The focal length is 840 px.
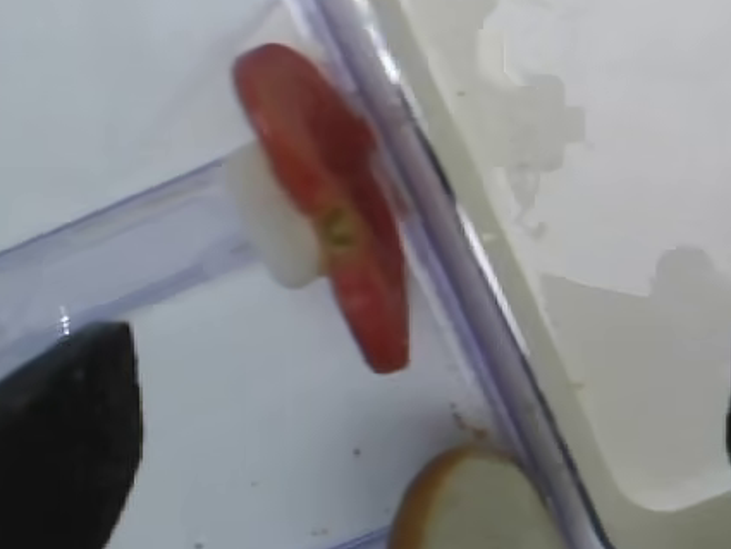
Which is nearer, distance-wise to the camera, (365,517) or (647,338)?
(647,338)

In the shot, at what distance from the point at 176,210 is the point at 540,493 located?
15.0cm

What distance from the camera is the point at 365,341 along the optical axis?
0.222 metres

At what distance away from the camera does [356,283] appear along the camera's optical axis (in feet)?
0.710

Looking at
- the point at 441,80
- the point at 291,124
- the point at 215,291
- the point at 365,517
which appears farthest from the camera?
the point at 365,517

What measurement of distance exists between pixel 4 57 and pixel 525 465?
0.211 metres

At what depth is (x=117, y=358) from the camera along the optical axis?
0.385ft

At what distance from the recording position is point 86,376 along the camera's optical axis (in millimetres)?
109

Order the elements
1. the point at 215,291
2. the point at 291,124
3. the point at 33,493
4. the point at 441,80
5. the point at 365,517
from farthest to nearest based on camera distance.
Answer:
1. the point at 365,517
2. the point at 215,291
3. the point at 441,80
4. the point at 291,124
5. the point at 33,493

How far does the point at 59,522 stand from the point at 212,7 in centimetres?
18.6

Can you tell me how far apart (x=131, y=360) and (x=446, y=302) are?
162 mm

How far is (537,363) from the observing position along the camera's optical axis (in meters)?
0.277

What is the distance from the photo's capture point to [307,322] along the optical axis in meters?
0.284

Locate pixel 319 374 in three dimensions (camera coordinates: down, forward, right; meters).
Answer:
(0.033, 0.289, -0.015)

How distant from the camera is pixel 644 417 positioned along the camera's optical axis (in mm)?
283

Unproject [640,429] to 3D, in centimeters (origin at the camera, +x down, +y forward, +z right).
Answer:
(5.2, 28.5, 9.2)

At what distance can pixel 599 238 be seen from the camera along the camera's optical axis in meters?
0.266

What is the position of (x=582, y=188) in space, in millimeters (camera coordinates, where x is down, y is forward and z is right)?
(-27, 261, 68)

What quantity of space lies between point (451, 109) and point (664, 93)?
66mm

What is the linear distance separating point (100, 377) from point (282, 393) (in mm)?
182

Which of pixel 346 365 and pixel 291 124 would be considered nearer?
pixel 291 124

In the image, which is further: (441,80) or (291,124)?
(441,80)

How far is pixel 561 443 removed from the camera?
28.4 cm
